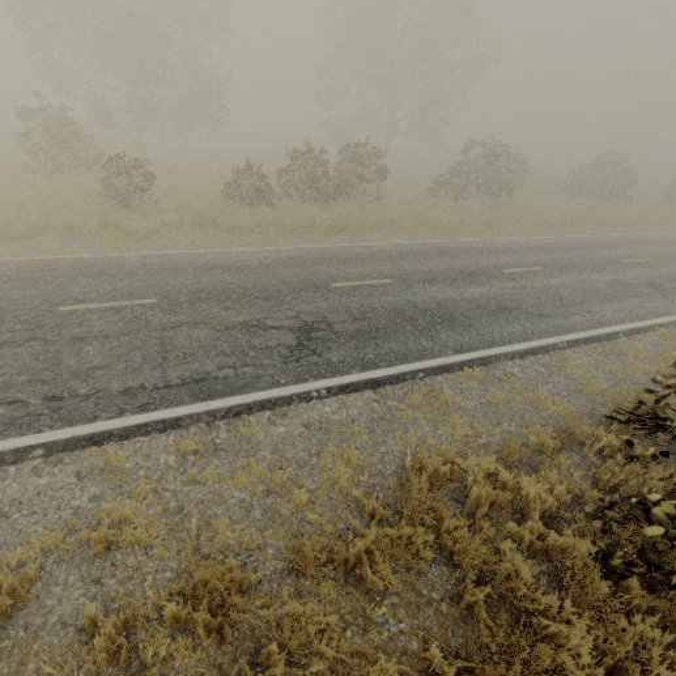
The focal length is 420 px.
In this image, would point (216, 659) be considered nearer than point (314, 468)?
Yes

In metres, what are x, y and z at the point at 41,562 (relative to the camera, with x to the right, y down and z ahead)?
(-2.85, 2.16, 3.78)

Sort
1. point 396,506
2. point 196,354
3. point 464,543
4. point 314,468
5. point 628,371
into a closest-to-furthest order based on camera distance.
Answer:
1. point 464,543
2. point 396,506
3. point 314,468
4. point 196,354
5. point 628,371

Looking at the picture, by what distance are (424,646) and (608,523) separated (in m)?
2.63

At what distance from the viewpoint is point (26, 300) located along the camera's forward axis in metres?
7.86

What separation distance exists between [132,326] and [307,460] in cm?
433

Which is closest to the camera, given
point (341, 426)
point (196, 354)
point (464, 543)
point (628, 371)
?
point (464, 543)

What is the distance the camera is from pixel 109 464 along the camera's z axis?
16.1ft

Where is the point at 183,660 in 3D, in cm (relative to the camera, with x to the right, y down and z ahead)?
(-125, 262, 324)

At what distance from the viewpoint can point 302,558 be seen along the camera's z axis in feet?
12.9

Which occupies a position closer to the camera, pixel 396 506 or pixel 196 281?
pixel 396 506

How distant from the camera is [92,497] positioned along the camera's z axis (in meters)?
4.49

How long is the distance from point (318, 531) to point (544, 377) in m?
5.67

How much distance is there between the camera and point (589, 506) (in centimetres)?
451

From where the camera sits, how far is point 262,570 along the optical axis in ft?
13.1

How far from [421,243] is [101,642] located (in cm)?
1443

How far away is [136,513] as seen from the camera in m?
4.35

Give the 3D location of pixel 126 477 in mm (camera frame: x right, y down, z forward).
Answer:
(-2456, 1622, 4648)

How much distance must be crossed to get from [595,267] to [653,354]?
5919mm

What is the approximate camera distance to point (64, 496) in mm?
4457

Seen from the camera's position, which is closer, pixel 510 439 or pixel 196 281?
pixel 510 439

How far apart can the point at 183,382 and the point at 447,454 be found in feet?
13.0

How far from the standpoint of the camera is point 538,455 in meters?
6.12
